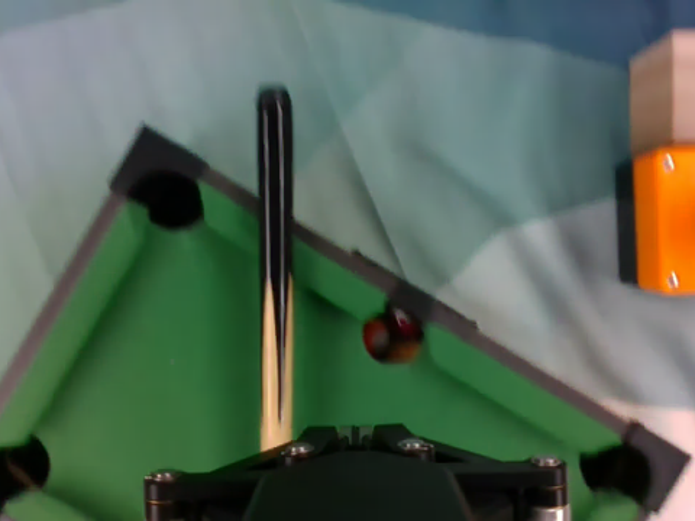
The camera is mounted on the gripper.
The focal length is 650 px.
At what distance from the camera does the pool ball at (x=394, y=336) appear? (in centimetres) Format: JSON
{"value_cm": 40.4}

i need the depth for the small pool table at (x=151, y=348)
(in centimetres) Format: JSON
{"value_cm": 37.8}

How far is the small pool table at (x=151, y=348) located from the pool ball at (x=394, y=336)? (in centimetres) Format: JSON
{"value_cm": 14.4}

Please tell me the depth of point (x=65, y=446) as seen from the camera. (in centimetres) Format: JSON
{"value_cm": 38.2}

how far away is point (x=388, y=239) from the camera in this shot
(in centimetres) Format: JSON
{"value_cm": 42.7}

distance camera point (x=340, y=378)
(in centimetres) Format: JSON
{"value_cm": 38.2}

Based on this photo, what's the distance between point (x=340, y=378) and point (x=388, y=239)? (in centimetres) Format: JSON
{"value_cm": 9.9}

